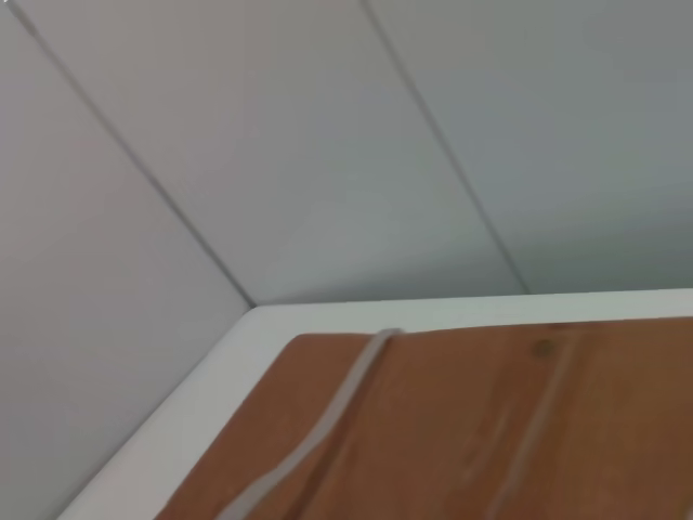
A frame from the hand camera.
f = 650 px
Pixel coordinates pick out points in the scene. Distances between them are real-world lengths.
Work out how far the spot at pixel column 166, row 27 is from the spot at pixel column 30, row 287. 13.5 inches
Quick one: the spot at pixel column 227, row 182 nearer the lens than the spot at pixel column 166, row 27? nope
Give the depth of the spot at pixel column 30, row 287 relative to the camera. 30.7 inches
For the spot at pixel column 360, row 257 and the spot at pixel column 615, row 90, which is farther from the camera? the spot at pixel column 360, row 257
depth from camera for the spot at pixel column 40, row 388 30.7 inches
What distance separates the spot at pixel column 615, row 90 from the spot at pixel column 222, row 131? 17.2 inches
From where this photo was taken, how far away is the spot at pixel column 222, row 131? 30.0 inches
